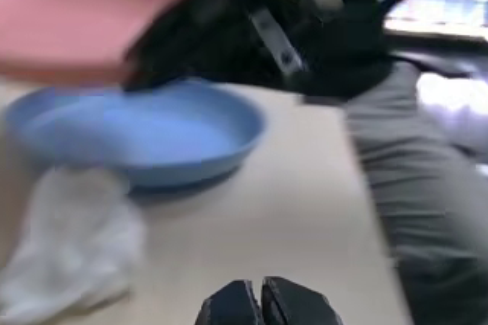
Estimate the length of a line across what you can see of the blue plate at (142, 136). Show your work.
Real size ≈ 17.4 cm
Edges: (19, 145), (262, 129)
Size in pixels = √((262 - 19)² + (145 - 129)²) = 244 px
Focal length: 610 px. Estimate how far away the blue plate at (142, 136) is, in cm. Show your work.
Distance from the camera = focal length × real size / size in pixels = 610 × 17.4 / 244 = 43.5 cm
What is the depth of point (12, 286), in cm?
27.2
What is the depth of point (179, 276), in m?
0.310
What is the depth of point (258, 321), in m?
0.080
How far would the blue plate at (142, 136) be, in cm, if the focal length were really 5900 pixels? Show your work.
Distance from the camera = focal length × real size / size in pixels = 5900 × 17.4 / 244 = 420.7 cm
